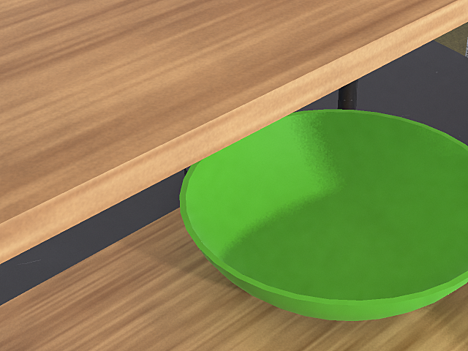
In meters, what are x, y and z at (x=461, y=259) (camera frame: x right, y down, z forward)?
(0.108, 0.040, 0.395)

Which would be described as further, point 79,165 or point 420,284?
point 420,284

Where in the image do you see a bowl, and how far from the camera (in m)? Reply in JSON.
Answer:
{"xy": [335, 213], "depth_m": 0.451}

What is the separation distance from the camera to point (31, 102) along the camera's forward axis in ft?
0.596

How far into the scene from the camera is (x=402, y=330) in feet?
1.259

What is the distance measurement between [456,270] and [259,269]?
9.5 centimetres

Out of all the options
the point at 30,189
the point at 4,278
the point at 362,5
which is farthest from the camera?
the point at 4,278

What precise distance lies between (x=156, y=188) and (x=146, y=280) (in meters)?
0.411

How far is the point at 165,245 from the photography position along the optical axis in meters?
0.440

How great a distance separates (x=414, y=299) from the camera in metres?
0.342

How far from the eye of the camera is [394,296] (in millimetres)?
396

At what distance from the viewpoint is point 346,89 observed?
1.722 ft

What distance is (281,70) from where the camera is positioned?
190 mm

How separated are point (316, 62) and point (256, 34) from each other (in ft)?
0.070

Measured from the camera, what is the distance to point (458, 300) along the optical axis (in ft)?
1.308

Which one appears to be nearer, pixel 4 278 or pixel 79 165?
pixel 79 165

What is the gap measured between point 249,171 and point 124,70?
0.264 meters

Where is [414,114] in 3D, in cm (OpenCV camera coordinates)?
(20.1, -6.8, 92.6)
